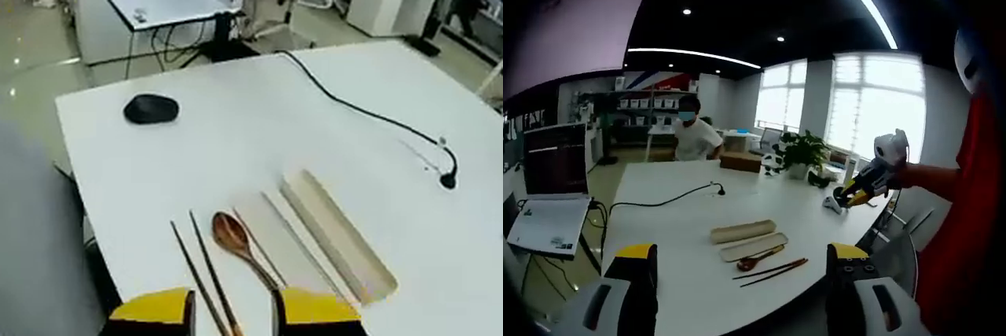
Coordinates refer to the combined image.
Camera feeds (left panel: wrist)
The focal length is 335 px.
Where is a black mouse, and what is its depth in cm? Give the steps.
Position in the image: (152, 107)
Edges: (125, 108), (179, 108)
Size in the image = 179 - 125 = 54 px
True size ≈ 9.8 cm
Depth = focal length × true size / size in the image = 335 × 9.8 / 54 = 60.8 cm
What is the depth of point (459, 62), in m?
3.658
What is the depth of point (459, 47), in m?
4.207
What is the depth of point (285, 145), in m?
0.594
